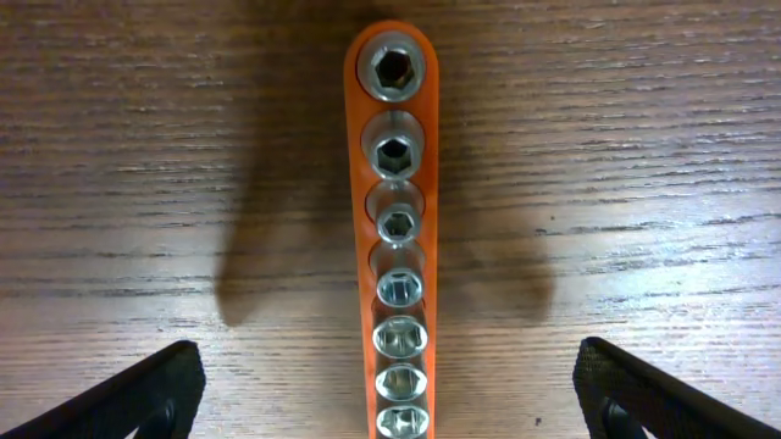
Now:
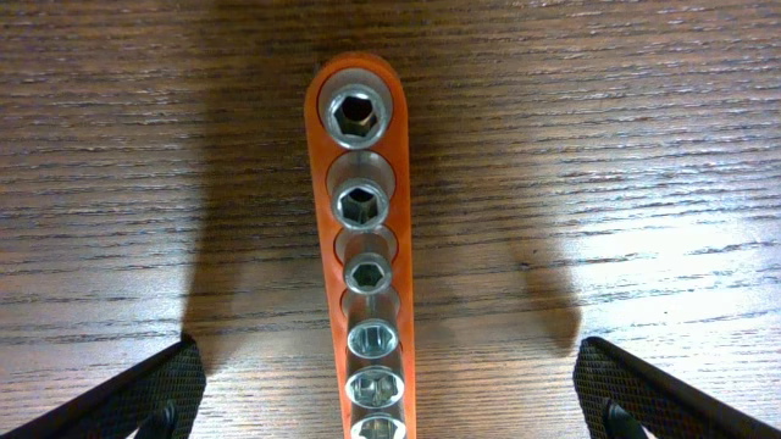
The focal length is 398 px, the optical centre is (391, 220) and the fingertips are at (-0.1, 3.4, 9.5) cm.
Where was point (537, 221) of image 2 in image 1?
[556, 187]
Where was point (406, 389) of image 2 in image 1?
[429, 342]
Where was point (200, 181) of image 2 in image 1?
[241, 142]
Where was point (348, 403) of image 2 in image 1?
[372, 355]
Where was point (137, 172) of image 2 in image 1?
[184, 132]
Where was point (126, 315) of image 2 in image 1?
[165, 271]
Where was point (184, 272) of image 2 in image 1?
[221, 231]
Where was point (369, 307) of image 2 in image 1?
[398, 257]
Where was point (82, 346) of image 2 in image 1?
[123, 301]
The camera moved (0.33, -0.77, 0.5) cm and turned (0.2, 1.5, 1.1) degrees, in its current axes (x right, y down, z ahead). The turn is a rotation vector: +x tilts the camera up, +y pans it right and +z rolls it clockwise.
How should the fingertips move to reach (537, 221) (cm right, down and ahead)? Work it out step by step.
Same point in image 1: (556, 187)
Lens distortion: small
With the camera's turn undone = (556, 187) rotated by (-0.2, -1.5, -1.1) degrees = (543, 186)
Shift in y = 186 − 221 = -35 px
Pixels from centre = 186 − 220 = -34 px
Depth = (focal length × move down − pixels from centre × move ahead) ÷ shift = (398 × (-0.77) − (-34) × 0.5) ÷ (-35) = (-306.46 − (-17)) ÷ (-35) = -289.46 ÷ (-35) = 8.3 cm
Right of the camera = (x − centre x) × depth ÷ focal length = (537 − 391) × 8.3 ÷ 398 = 3.0 cm
Down from the camera = (y − centre y) × depth ÷ focal length = (221 − 220) × 8.3 ÷ 398 = 0.0 cm
From the fingertips = (right, down, depth) − fingertips = (3.0, 0.0, 8.3) − (-0.1, 3.4, 9.5) = (3.1, -3.4, -1.2) cm
Between the fingers? no
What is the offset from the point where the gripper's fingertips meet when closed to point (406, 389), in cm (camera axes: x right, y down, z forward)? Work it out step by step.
Same point in image 1: (429, 342)
Lens distortion: small
With the camera's turn undone = (429, 342) rotated by (-0.2, -1.5, -1.1) degrees = (421, 343)
Shift in y = 343 − 389 = -46 px
Pixels from centre = 343 − 220 = 123 px
Depth = (focal length × move down − pixels from centre × move ahead) ÷ shift = (398 × (-0.77) − 123 × 0.5) ÷ (-46) = (-306.46 − 61.5) ÷ (-46) = -367.96 ÷ (-46) = 8.0 cm
Right of the camera = (x − centre x) × depth ÷ focal length = (406 − 391) × 8.0 ÷ 398 = 0.3 cm
Down from the camera = (y − centre y) × depth ÷ focal length = (389 − 220) × 8.0 ÷ 398 = 3.4 cm
From the fingertips = (right, down, depth) − fingertips = (0.3, 3.4, 8.0) − (-0.1, 3.4, 9.5) = (0.4, 0.0, -1.5) cm
Between the fingers? yes
